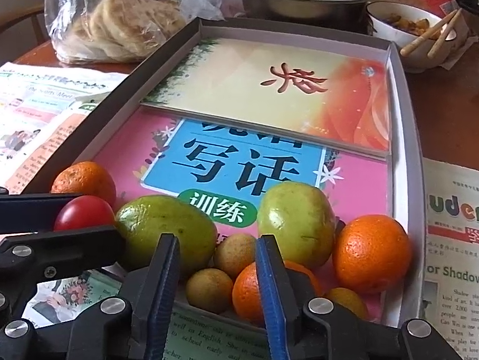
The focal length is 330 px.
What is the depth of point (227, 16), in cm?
35.2
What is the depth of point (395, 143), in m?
0.222
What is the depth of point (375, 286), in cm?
12.9
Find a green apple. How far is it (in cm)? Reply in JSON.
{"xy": [295, 212], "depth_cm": 14.6}
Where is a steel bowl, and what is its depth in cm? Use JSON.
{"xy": [339, 4], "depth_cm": 31.0}
